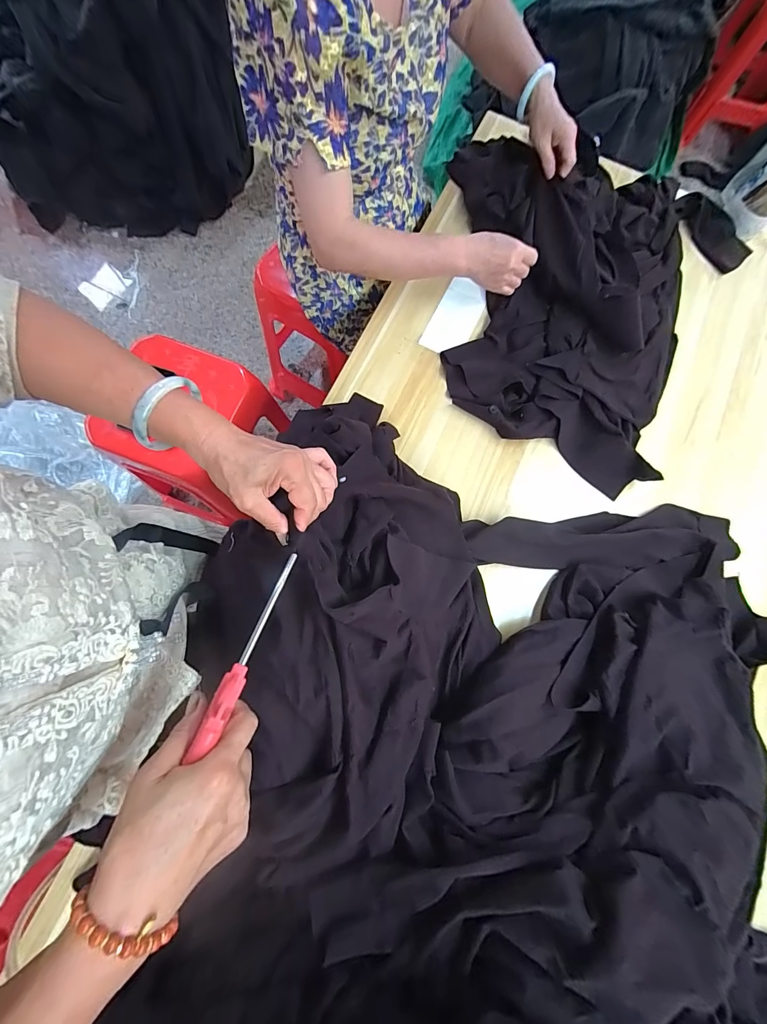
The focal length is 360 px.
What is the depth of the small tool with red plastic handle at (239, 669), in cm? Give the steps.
Edges: (296, 552), (189, 764)
True span ≈ 19.3 cm
Apparent span = √((296 − 189)² + (764 − 552)²) = 237 px
Depth = focal length × true span ÷ apparent span = 360 × 19.3 ÷ 237 = 29.3 cm
